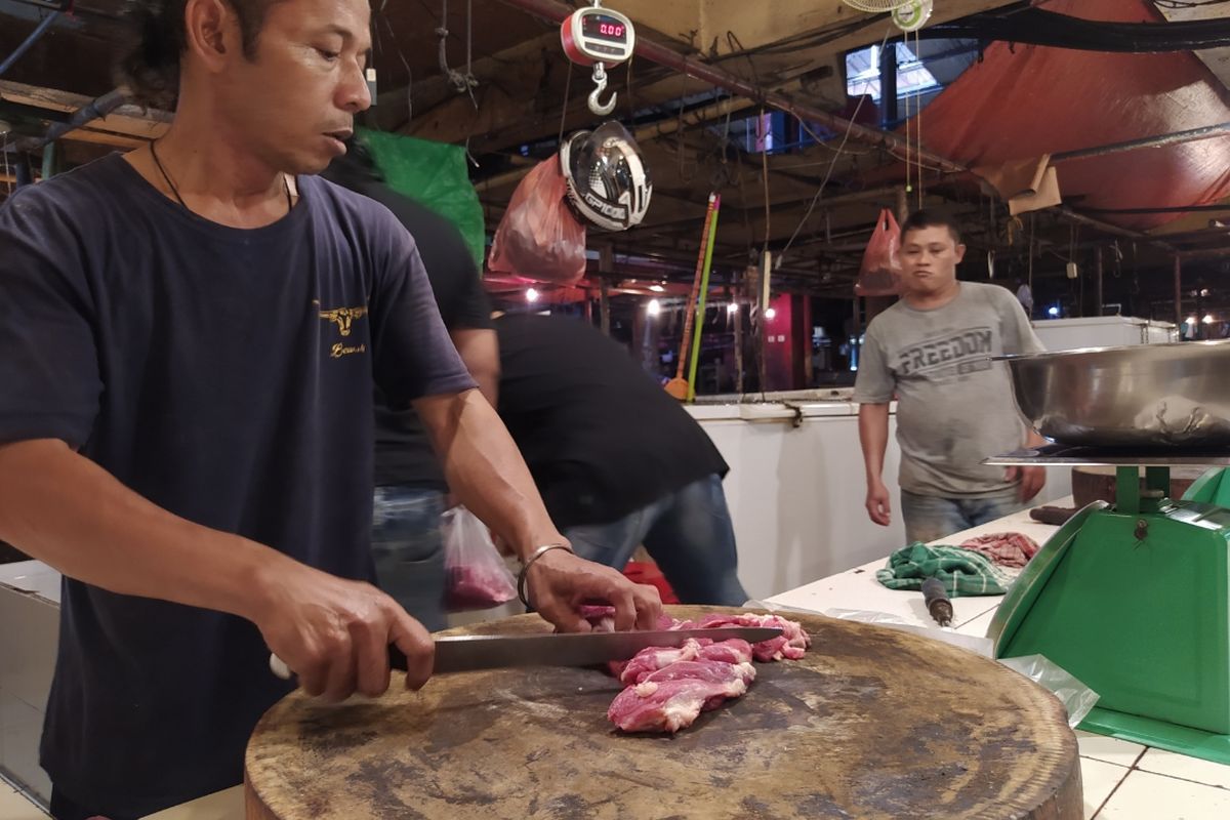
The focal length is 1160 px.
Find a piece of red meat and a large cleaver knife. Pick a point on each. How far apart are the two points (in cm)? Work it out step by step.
Piece of red meat: at (678, 695), depth ≈ 89.5 cm
Large cleaver knife: at (554, 649), depth ≈ 97.1 cm
Difference across the image ≈ 10.2 cm
Depth difference = 97.1 - 89.5 = 7.6 cm
Straight-line distance = √(difference across the image² + depth difference²) = √(10.2² + 7.6²) = 12.7 cm
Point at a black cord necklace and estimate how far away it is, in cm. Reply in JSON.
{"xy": [177, 191], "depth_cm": 96.4}
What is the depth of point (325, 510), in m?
1.03
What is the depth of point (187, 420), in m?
0.95
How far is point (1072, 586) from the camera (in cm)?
105.4
